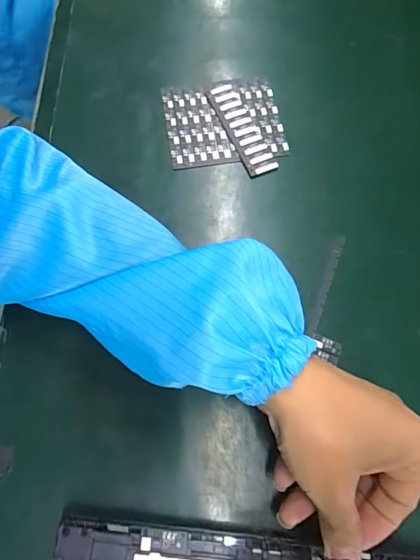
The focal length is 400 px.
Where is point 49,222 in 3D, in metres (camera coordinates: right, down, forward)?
(-0.091, -0.034, 0.218)

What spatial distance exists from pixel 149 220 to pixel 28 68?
54.8 cm

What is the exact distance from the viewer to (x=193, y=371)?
19.0 cm

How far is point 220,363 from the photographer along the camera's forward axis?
0.19 meters

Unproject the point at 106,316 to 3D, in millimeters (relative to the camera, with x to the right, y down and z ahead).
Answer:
(-54, 17, 208)

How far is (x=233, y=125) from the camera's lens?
1.107 feet

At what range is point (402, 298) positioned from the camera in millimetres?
304

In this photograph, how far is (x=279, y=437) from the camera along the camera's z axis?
213 millimetres

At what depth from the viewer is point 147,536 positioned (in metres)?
0.23

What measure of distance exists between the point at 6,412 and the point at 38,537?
7.7 centimetres

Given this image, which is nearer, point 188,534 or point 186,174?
point 188,534

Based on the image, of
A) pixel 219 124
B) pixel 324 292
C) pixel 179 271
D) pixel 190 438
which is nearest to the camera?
pixel 179 271

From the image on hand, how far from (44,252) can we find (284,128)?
0.23m

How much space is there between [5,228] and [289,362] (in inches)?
6.69

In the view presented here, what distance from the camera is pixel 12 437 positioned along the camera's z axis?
0.27m

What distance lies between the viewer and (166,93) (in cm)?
34.6

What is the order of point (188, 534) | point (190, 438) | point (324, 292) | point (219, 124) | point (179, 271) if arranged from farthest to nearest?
1. point (219, 124)
2. point (324, 292)
3. point (190, 438)
4. point (188, 534)
5. point (179, 271)

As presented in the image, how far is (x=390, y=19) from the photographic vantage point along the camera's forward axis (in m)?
1.05

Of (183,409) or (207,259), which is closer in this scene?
(207,259)

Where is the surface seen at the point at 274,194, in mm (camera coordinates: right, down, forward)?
(51, -72, 322)

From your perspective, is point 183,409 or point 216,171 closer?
point 183,409

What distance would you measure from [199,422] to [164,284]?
0.11 meters

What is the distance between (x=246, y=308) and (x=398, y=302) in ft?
0.52
